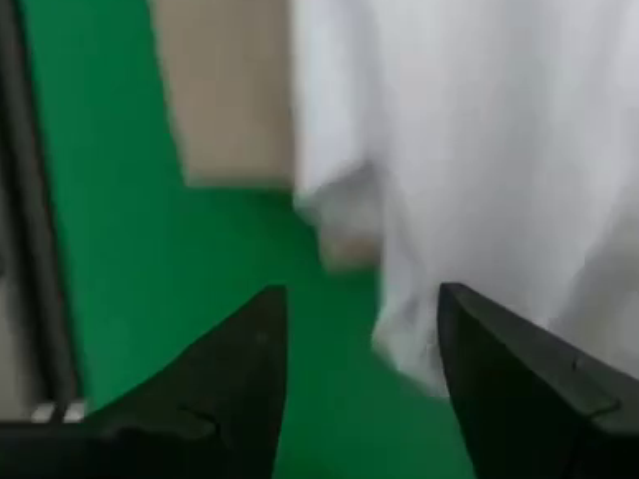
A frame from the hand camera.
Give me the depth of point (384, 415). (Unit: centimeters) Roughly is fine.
~18 cm

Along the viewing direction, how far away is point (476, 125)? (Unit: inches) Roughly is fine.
~5 in

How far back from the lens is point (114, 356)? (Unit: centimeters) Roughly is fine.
~18 cm

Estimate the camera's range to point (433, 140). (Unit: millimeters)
~123 mm

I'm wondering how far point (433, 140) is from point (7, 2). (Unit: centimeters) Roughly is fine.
~14 cm

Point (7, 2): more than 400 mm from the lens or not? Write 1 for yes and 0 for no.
0

